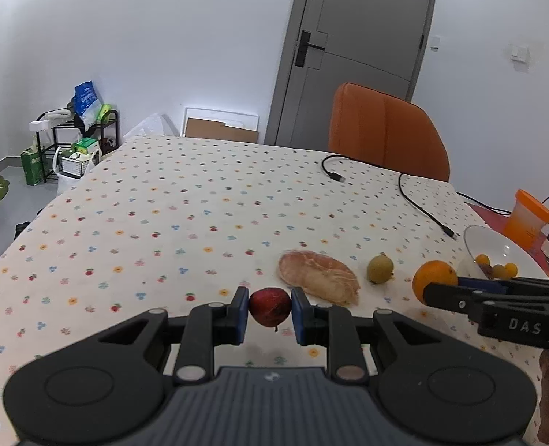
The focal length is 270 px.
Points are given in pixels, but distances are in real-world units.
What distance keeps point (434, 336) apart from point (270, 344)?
0.12 meters

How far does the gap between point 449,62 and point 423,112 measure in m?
0.89

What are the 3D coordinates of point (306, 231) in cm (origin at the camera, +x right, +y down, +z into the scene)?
(3.4, 0.9, 29.0)

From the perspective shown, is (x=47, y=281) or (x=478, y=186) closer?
(x=47, y=281)

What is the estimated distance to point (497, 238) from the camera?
12.47 inches

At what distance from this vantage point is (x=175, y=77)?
56.12 inches

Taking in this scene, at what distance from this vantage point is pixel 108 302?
16.6 cm

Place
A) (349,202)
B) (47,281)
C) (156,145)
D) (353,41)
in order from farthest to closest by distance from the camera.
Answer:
(353,41), (156,145), (349,202), (47,281)

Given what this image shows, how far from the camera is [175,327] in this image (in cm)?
8.9

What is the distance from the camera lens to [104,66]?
1304 mm

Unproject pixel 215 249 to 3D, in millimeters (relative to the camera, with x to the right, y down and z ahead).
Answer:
(-52, 24, 239)

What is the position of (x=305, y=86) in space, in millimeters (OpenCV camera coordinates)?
(189, -827, 1504)

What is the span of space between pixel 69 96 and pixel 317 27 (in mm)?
1713

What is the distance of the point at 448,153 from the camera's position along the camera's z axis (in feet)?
3.90

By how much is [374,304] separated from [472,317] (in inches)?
3.86

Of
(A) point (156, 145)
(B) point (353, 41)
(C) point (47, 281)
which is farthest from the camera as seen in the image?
(B) point (353, 41)

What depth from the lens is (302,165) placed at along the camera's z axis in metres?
0.45

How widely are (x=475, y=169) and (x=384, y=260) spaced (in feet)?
3.80

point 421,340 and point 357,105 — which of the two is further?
point 357,105

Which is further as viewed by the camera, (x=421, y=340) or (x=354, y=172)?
(x=354, y=172)

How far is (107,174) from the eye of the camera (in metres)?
0.31

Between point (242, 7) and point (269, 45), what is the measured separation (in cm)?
30.2

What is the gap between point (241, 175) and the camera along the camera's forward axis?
37.3 centimetres
